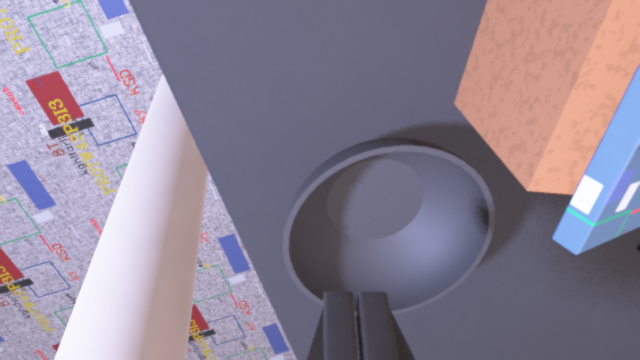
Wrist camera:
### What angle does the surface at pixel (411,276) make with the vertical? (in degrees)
31

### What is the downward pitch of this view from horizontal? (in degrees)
57

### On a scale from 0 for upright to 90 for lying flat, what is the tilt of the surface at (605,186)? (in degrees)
27

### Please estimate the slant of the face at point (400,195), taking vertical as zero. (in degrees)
90

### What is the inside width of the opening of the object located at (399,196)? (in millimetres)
80

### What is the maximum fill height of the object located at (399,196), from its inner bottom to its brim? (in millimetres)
27

